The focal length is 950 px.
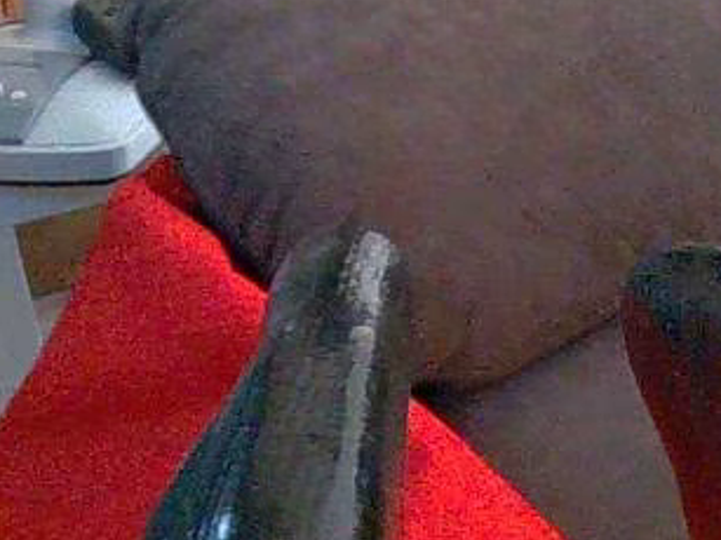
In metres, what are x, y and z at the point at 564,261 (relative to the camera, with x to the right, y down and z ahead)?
(0.084, -0.004, 0.385)

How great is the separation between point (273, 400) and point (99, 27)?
0.770 meters

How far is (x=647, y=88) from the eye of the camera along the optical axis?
1.375 feet

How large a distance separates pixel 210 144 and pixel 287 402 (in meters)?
0.341

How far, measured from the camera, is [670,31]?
441 mm

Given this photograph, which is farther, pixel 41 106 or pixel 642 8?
pixel 41 106

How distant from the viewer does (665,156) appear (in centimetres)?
41.3

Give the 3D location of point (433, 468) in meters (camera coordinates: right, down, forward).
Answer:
(0.023, 0.061, 0.294)

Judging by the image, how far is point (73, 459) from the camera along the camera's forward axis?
0.381 m

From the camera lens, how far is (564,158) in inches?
15.33

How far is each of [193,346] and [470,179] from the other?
12.4 centimetres

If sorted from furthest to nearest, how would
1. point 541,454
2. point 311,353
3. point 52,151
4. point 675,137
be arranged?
point 52,151 > point 675,137 > point 541,454 > point 311,353

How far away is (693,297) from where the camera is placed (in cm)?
8.4

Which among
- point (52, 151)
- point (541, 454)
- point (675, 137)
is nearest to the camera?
point (541, 454)

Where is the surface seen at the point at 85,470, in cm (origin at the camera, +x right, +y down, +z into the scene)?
(-10.6, 7.7, 37.1)

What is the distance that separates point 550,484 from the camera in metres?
0.343

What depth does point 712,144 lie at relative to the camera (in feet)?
1.402

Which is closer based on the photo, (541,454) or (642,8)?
(541,454)

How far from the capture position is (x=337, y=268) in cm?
8.6

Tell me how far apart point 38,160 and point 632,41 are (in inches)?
18.20

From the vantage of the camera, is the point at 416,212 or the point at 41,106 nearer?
the point at 416,212

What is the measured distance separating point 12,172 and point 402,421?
702mm

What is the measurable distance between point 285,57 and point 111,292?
0.122 m
